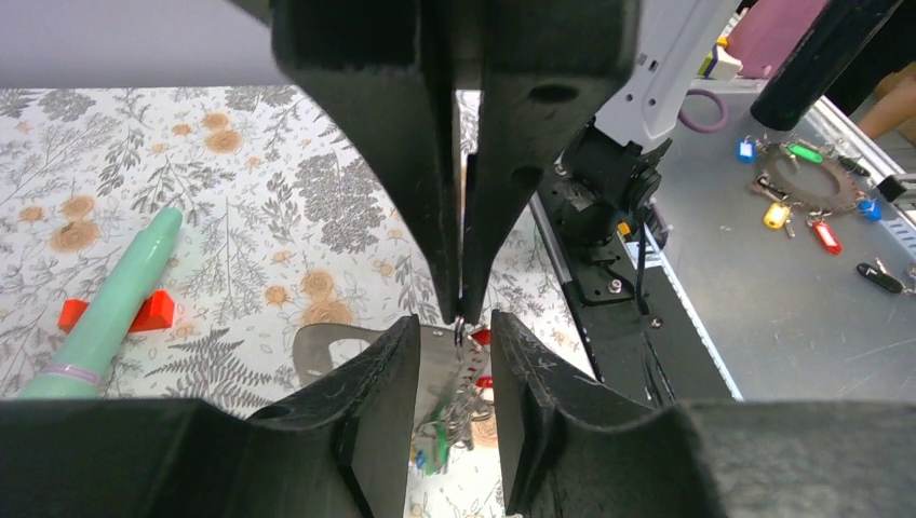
(1) How far forward along the gripper's pointing direction does the teal tube sit relative to the gripper's fingertips?
A: 6.9 centimetres
B: 14.7 centimetres
Solution: A: 6.9 centimetres
(2) What is the lateral distance, with direction, from the gripper tips to the teal tube?
A: 28.3 centimetres right
B: 28.3 centimetres left
Solution: B: 28.3 centimetres left
